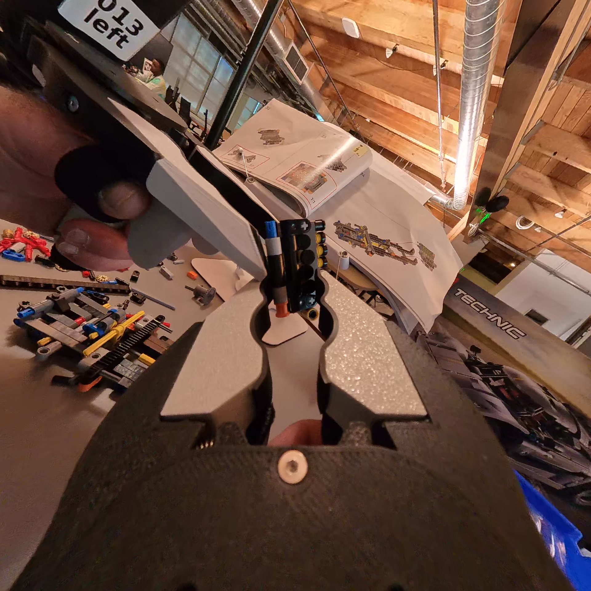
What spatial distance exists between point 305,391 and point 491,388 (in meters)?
0.302

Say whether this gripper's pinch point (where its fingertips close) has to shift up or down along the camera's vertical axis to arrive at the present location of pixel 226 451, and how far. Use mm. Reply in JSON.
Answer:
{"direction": "down", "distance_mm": 47}

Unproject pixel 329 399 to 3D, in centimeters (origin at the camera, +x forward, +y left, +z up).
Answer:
(7.3, -1.0, -3.0)

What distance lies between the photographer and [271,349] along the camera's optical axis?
38.6cm

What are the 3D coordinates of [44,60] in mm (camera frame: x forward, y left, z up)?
(100, 101, 95)

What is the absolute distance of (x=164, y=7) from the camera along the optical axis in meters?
0.136

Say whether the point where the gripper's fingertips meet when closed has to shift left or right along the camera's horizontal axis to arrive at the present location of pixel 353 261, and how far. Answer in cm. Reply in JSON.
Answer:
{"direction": "right", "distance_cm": 8.5}

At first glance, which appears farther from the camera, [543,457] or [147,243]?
[543,457]

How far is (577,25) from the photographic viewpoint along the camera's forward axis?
1.982 m

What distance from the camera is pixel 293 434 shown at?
10.7 cm

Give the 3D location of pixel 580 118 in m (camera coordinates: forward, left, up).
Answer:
(2.974, -3.424, 2.128)

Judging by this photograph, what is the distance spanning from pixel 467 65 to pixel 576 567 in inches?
132.34

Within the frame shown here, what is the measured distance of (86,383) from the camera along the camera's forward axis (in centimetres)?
18.4

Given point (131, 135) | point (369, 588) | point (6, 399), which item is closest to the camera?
point (369, 588)

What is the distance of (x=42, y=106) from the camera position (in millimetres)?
117

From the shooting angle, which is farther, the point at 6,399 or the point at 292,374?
the point at 292,374

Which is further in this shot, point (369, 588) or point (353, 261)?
point (353, 261)

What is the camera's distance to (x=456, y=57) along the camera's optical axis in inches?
111.54

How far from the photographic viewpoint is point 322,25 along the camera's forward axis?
4.249 metres

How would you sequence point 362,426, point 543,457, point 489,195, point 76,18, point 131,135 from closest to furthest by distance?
1. point 362,426
2. point 131,135
3. point 76,18
4. point 543,457
5. point 489,195

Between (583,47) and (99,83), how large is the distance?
165.45 inches

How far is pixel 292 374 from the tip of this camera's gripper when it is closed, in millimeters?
252

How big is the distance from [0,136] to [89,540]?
17.4 centimetres

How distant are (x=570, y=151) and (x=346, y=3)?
11.915 feet

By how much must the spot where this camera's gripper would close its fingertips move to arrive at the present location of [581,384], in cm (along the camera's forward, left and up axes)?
(18.1, -38.4, -13.5)

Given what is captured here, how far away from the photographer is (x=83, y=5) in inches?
4.74

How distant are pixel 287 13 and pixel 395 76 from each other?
89.47 inches
